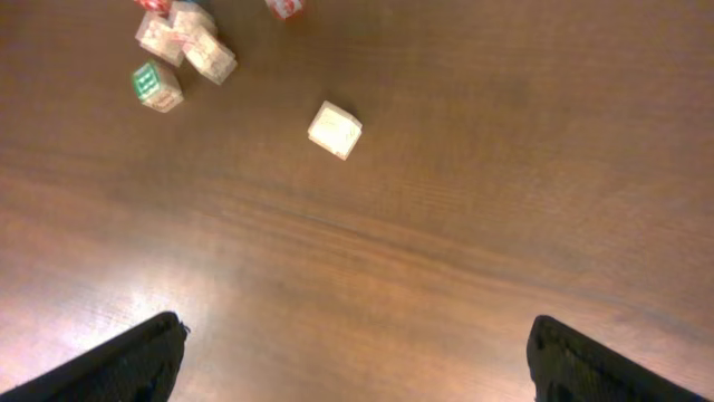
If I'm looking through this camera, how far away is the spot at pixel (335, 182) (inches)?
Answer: Estimated at 13.0in.
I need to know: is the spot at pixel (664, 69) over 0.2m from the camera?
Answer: Yes.
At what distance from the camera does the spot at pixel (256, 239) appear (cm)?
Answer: Looks like 34.8cm.
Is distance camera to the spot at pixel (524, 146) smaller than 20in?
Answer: Yes.
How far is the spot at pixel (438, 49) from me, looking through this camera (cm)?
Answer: Roughly 31.4cm from the viewpoint.
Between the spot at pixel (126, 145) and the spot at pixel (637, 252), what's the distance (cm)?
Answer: Around 49.4cm.
